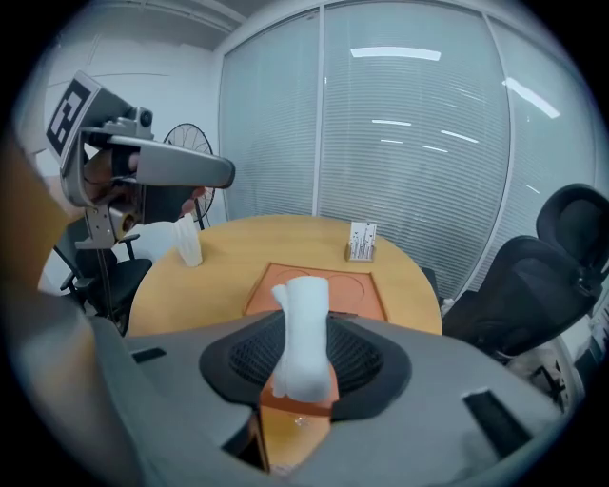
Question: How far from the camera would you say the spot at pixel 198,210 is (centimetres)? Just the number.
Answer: 112.8

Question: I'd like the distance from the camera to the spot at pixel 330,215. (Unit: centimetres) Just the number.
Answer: 96.4

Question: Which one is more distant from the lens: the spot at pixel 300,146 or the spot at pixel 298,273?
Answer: spot at pixel 300,146

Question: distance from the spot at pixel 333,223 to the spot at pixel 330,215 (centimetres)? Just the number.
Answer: 10.8

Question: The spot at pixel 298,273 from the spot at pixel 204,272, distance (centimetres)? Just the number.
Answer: 31.8

